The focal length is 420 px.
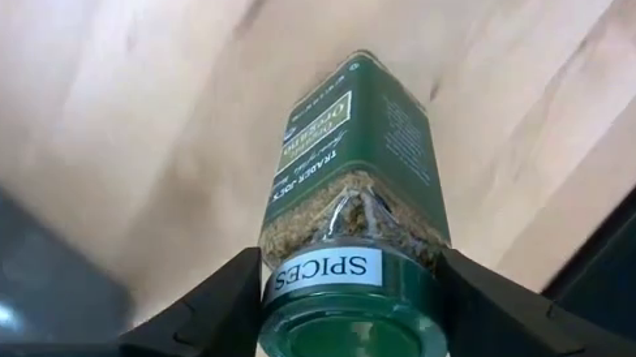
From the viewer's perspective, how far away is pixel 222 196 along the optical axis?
200 mm

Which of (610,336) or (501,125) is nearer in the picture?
(610,336)

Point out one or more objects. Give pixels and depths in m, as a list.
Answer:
- green-lidded jar [349,205]: 0.102 m

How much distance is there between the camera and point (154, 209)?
195 millimetres

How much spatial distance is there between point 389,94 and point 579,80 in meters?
0.128

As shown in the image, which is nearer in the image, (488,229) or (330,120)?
(330,120)

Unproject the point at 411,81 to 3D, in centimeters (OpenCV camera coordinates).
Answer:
(4.2, -4.4, 19.8)

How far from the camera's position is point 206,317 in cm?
6.7

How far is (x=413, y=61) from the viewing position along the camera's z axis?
0.195 metres

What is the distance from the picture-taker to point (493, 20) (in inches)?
7.69

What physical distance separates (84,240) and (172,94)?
0.083m

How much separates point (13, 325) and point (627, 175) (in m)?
0.342

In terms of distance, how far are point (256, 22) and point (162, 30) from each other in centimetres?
3.8

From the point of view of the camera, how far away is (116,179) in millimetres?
187

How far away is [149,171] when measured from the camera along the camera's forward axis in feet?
0.617

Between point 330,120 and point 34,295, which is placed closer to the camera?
point 330,120

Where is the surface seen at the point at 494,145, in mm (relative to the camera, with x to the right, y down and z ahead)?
(90, -17, 220)

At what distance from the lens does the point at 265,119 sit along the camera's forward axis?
7.50 inches
